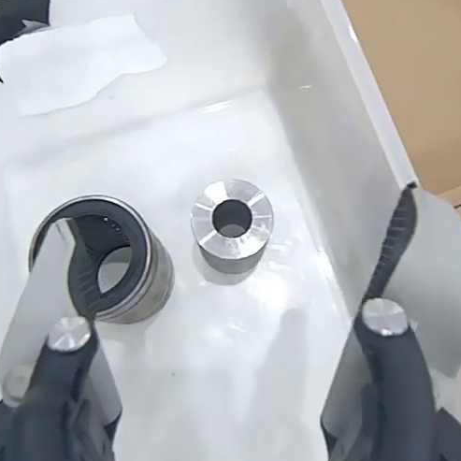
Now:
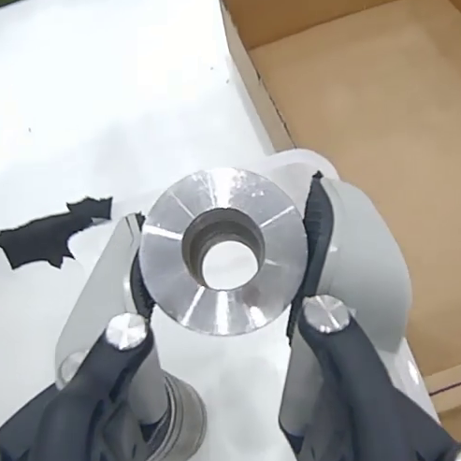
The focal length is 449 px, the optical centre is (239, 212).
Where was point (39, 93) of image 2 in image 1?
out of view
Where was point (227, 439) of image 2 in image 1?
[193, 289]
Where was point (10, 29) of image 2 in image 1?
out of view
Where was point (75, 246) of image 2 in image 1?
[2, 65]
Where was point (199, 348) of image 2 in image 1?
[156, 198]
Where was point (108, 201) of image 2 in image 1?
out of view
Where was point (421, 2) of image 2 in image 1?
out of view
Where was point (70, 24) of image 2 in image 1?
out of view
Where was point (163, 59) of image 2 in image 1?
out of view
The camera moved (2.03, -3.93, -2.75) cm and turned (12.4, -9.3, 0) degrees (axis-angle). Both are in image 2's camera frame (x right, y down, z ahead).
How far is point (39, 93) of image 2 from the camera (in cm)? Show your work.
Same point in image 1: out of view, so can't triangulate
Depth by eye: about 43.2 cm
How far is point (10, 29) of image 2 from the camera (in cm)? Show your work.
Same point in image 1: out of view, so can't triangulate
Depth by eye: about 48.9 cm
